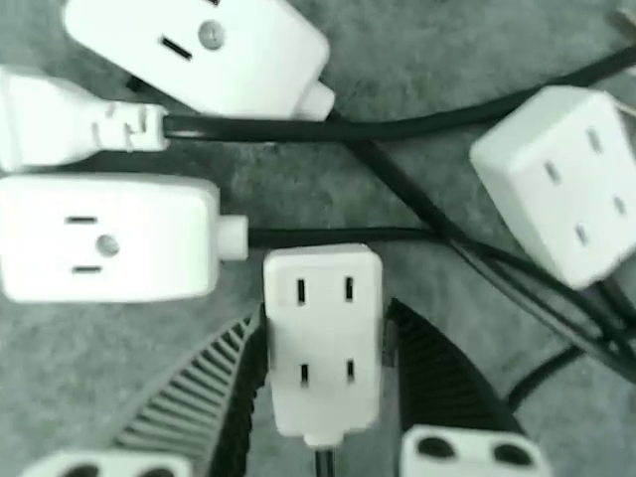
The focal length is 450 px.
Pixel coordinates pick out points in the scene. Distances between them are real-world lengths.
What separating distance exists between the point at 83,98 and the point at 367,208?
7.6 centimetres

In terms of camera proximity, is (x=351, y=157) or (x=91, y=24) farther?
(x=351, y=157)

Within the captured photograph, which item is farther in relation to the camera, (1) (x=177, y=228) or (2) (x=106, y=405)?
(2) (x=106, y=405)

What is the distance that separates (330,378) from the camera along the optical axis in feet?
0.375

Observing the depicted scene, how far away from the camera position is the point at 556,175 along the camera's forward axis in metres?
0.110

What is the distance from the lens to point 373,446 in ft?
0.488

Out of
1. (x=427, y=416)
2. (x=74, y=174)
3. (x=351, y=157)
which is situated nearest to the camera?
(x=427, y=416)

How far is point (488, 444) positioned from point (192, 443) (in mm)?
49

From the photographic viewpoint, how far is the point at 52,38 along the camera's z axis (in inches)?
4.36

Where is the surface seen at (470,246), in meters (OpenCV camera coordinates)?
(0.045, 0.002, 0.131)

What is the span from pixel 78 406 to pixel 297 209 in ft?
0.289

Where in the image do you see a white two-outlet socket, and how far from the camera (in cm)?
[323,343], 11.2 cm

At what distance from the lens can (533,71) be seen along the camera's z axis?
0.127 m

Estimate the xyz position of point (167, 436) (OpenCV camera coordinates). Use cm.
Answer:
(-2.6, 3.4, 7.7)

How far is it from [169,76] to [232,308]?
0.067 metres

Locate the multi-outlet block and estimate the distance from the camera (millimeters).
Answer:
(566, 190), 112 millimeters

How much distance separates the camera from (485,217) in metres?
0.135

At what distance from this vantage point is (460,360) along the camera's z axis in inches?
3.74

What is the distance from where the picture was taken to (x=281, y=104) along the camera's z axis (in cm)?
10.4
